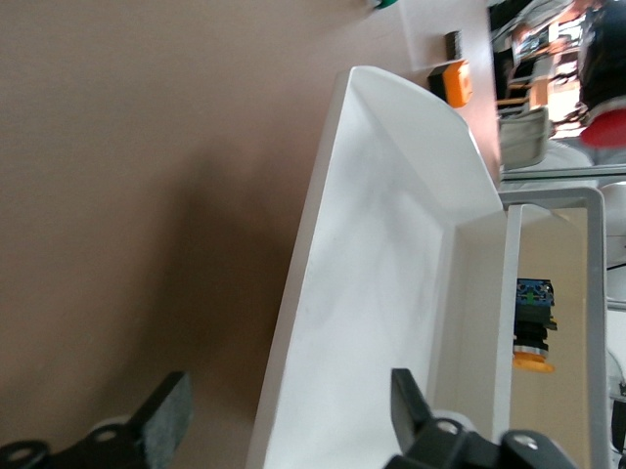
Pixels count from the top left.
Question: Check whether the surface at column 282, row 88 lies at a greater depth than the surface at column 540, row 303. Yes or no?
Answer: Yes.

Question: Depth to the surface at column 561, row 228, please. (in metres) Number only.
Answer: 0.373

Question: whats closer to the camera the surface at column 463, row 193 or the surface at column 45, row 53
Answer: surface at column 45, row 53

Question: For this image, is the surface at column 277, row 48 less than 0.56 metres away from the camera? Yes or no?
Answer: Yes.

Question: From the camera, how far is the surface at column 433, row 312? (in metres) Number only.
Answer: 0.378

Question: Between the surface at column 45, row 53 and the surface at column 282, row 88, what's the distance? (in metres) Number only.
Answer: 0.228

